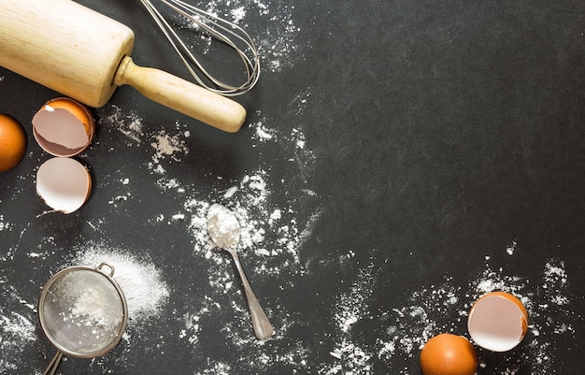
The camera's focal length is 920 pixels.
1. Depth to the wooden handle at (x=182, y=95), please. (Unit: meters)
Estimated at 0.645 m.
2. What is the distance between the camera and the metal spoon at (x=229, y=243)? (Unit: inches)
Looks like 27.3 in.
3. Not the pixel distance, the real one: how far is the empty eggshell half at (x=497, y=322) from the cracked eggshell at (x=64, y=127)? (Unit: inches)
Around 13.9 in, point to point.
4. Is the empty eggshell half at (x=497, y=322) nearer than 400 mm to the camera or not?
No
